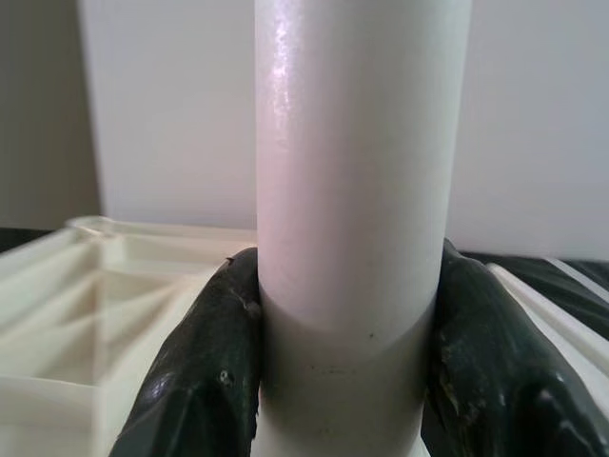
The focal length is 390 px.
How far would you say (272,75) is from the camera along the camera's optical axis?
6.3cm

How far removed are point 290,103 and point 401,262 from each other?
0.031 m

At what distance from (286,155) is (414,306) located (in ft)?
0.108

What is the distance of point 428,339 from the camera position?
7.0 cm

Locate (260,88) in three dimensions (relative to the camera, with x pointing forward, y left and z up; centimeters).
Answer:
(6.7, 0.8, 2.3)

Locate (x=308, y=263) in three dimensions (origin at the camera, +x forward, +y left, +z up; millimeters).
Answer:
(63, 0, -6)

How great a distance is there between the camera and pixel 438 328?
68 millimetres

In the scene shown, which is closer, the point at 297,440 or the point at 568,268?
the point at 297,440

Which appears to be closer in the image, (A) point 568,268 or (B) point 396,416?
(B) point 396,416

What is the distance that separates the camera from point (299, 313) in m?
0.066

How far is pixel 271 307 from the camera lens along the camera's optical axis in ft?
0.232

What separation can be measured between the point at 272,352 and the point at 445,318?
0.032 metres

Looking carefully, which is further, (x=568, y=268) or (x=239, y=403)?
(x=568, y=268)

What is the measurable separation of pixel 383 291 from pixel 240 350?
0.025 m

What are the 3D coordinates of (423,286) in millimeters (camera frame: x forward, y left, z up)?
(66, -20, -10)

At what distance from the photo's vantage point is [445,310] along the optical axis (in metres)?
0.068

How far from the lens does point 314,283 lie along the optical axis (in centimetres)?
6.4

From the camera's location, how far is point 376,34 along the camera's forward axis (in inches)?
2.20

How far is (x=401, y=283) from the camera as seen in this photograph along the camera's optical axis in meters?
0.063

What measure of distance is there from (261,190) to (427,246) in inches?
1.19
